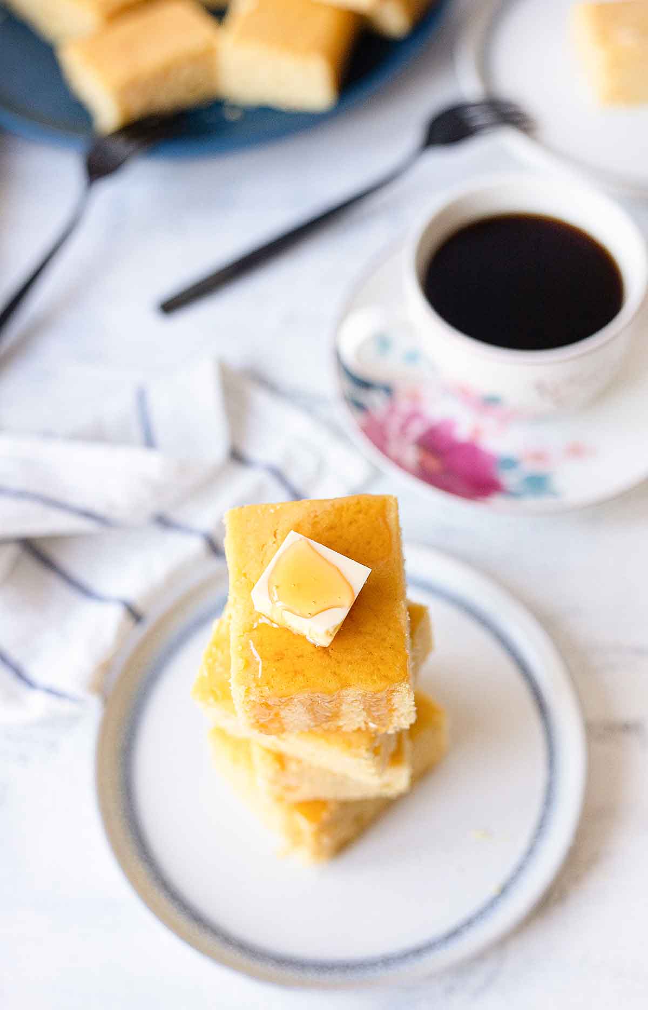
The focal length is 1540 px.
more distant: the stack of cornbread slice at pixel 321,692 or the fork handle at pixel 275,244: fork handle
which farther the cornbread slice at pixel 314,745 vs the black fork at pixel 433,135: black fork
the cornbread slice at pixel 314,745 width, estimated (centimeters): 6.0
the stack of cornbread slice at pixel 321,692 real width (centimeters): 6.5
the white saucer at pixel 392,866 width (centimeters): 16.2
